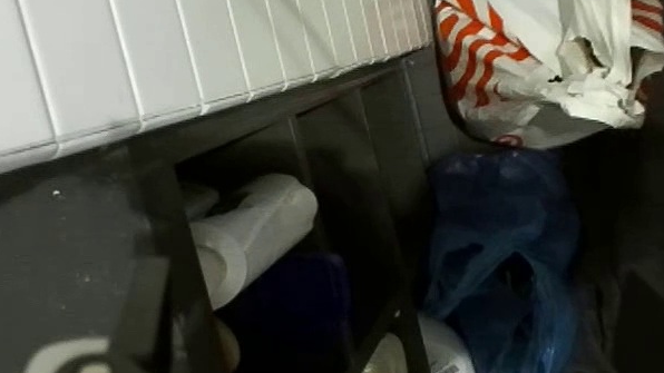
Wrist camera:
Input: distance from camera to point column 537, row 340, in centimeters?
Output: 113.9
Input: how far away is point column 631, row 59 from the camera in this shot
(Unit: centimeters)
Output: 105.1
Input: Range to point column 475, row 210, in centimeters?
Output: 122.7
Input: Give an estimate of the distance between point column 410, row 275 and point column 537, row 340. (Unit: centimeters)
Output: 19.4
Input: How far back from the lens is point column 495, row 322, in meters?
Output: 1.192
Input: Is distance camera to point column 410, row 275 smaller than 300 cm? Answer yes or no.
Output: yes
